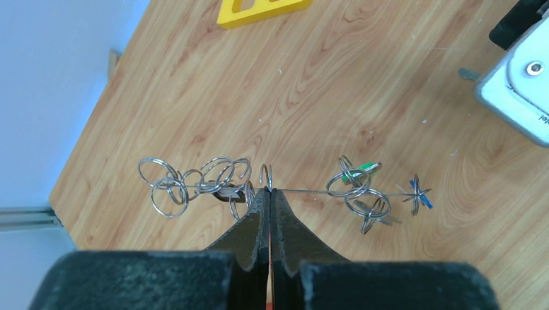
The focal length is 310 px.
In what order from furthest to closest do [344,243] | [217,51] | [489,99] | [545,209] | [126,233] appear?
[126,233], [217,51], [344,243], [545,209], [489,99]

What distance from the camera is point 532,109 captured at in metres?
0.12

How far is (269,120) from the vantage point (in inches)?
14.81

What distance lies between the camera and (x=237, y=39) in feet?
1.36

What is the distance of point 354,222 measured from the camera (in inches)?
12.35

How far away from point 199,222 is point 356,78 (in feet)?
0.87

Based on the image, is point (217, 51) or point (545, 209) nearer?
point (545, 209)

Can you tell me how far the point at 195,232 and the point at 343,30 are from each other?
12.27 inches

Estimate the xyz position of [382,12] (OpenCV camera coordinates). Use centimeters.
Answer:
(11.5, -15.3, 32.8)

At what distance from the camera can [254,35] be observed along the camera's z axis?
0.40m

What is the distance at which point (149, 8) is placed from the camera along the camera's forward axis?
1.668 ft

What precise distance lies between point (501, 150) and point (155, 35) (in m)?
0.49

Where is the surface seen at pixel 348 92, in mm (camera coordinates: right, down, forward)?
(80, -68, 335)

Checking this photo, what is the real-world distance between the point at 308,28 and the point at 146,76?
277mm

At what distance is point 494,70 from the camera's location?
13.0cm

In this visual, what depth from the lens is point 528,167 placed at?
10.01 inches

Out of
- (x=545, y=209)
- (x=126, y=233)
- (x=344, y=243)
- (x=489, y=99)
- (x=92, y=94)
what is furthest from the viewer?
(x=92, y=94)

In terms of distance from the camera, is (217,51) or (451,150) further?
(217,51)

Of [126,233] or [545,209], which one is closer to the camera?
[545,209]

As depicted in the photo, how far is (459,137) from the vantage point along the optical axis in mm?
281

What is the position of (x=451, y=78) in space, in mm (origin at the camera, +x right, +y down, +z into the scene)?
(167, -73, 290)

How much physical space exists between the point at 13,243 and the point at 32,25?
0.36m

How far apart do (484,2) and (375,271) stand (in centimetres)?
35.0
